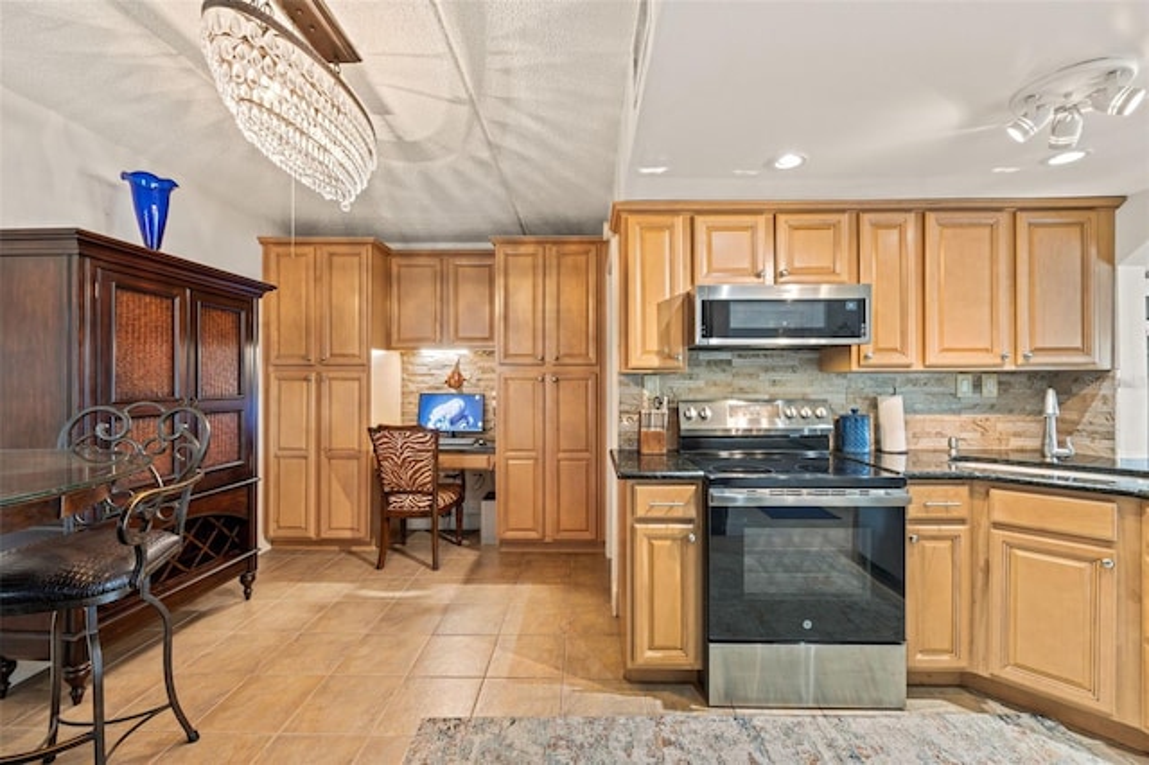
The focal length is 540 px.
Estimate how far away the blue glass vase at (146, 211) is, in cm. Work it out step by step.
Opposite edges: (150, 172), (150, 249)
Physical span ≈ 38.7 cm
Apparent span = 249 − 172 = 77 px
Distance = focal length × physical span / apparent span = 540 × 38.7 / 77 = 271.4 cm
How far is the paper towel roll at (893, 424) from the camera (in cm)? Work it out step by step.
Opposite edges: (889, 395), (893, 454)
Physical span ≈ 29.7 cm
Apparent span = √((893 − 889)² + (454 − 395)²) = 59 px
Distance = focal length × physical span / apparent span = 540 × 29.7 / 59 = 271.8 cm
